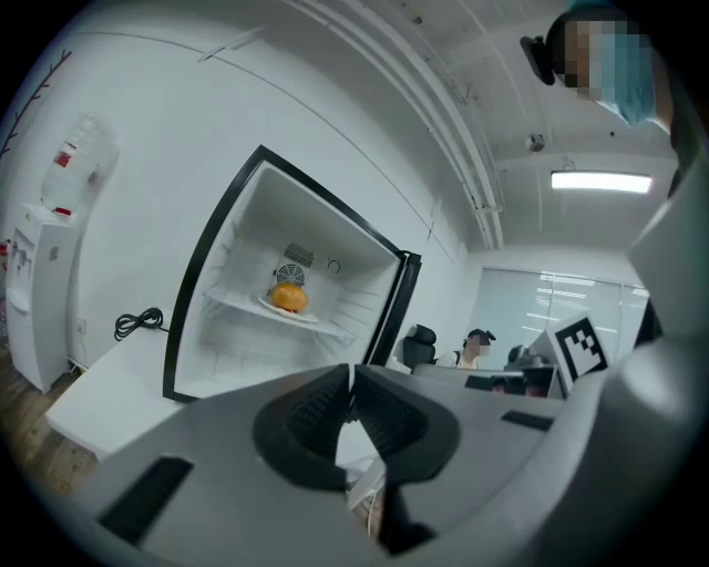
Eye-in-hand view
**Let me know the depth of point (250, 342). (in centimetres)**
Maybe 41.8 cm.

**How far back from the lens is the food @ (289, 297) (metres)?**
Its depth is about 0.362 m.

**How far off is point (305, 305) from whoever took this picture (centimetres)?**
The depth is 40.0 cm.

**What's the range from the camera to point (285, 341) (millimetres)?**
It's about 480 mm away.

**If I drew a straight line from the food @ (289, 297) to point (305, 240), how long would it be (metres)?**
~0.202 m

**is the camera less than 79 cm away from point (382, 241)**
yes

